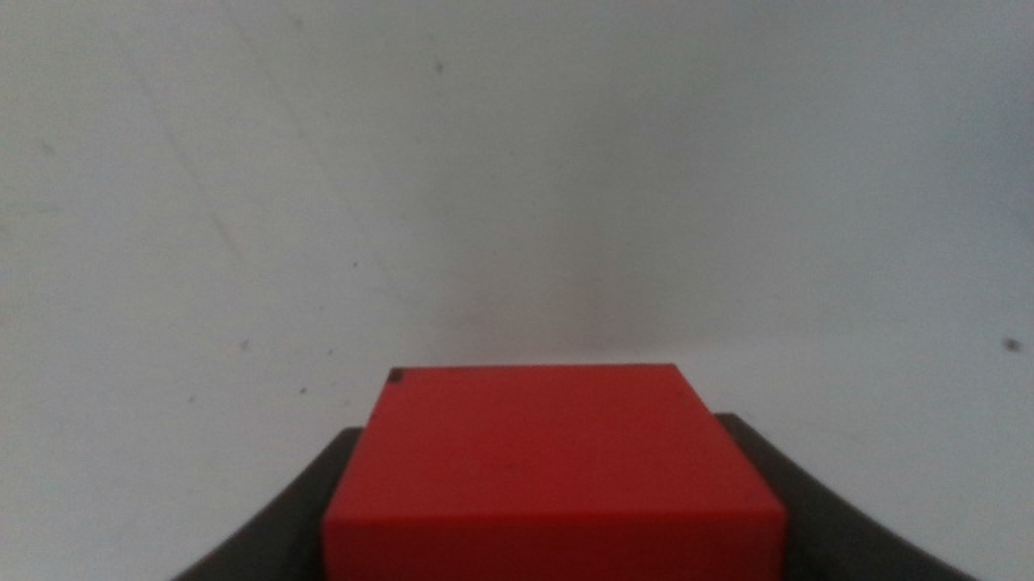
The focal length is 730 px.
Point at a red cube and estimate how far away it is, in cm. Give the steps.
Location: (537, 473)
Endpoints: (346, 472), (755, 472)
Span in the image = 755 - 346 = 409 px
True span ≈ 5.4 cm
Distance = focal length × true span / span in the image = 730 × 5.4 / 409 = 9.6 cm
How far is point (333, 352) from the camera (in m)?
0.164
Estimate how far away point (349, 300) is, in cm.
16.1
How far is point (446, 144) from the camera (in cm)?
15.7
